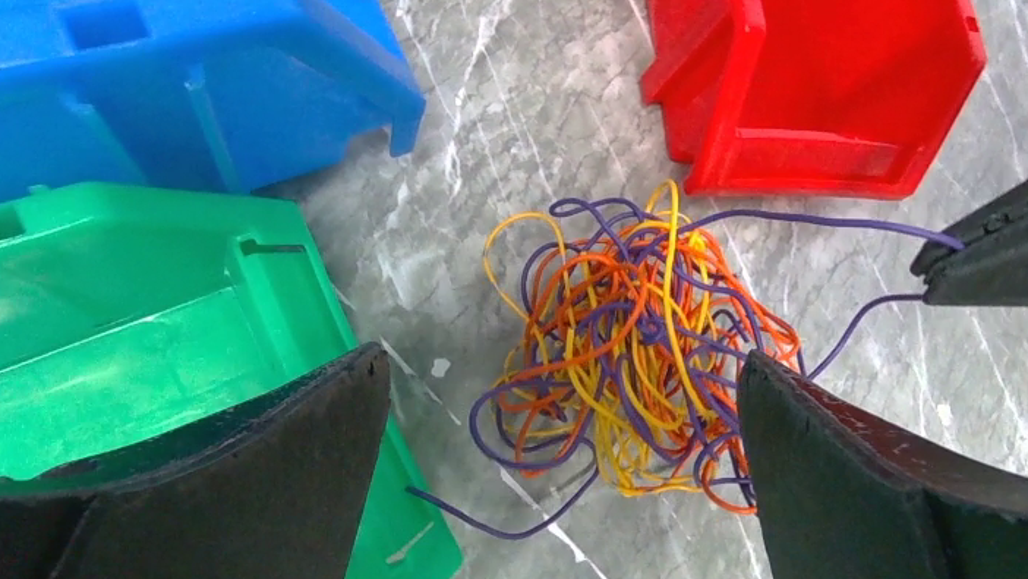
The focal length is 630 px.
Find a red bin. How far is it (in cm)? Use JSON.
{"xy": [812, 75], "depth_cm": 32.4}
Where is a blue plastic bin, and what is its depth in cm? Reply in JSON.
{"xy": [186, 60], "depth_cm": 11.8}
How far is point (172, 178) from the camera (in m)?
0.15
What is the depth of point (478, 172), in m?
0.25
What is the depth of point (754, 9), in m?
0.21
